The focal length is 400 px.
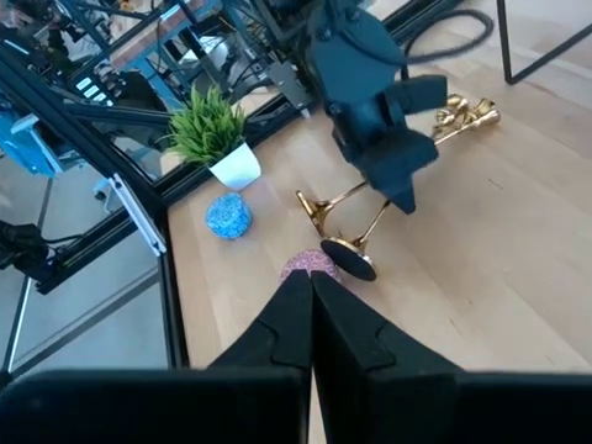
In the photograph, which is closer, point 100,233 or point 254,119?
point 254,119

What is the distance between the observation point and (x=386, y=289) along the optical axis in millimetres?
412

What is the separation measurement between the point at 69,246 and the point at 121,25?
4.643 ft

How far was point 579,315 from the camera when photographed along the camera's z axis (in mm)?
322

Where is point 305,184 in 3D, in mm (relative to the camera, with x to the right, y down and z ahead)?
(12, -54, 573)

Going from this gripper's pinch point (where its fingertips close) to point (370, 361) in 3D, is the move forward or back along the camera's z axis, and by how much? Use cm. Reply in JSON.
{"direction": "back", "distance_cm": 4.7}

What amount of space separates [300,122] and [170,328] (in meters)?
0.38

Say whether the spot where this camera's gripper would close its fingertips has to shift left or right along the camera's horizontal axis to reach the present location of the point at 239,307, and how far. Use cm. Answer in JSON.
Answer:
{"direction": "left", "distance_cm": 7.4}

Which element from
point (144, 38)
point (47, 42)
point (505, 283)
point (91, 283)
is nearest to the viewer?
point (505, 283)

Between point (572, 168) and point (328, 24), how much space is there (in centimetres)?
28.2

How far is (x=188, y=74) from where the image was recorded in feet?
9.53

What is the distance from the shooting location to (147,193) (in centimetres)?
67.8

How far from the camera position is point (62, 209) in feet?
10.10

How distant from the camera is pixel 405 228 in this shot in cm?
44.6

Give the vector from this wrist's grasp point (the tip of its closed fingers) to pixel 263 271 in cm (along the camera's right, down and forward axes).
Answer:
(-4.7, 4.5, 39.7)

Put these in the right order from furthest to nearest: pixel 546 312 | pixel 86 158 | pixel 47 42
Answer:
pixel 47 42 → pixel 86 158 → pixel 546 312

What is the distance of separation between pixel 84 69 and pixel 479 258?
1917mm

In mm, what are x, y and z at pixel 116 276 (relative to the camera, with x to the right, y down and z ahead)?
(-1004, 307, 2185)

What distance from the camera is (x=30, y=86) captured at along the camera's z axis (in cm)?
52.3

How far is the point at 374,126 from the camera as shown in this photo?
0.38 m

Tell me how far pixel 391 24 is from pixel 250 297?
1.719 ft

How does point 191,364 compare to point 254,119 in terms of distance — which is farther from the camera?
point 254,119

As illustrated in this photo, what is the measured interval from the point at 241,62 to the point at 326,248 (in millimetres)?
2673

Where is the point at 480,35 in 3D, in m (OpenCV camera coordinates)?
(0.265, -0.269, 0.586)

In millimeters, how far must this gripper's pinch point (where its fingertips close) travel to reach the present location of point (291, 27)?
291

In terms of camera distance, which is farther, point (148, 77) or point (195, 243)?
point (148, 77)

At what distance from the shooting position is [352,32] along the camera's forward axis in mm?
289
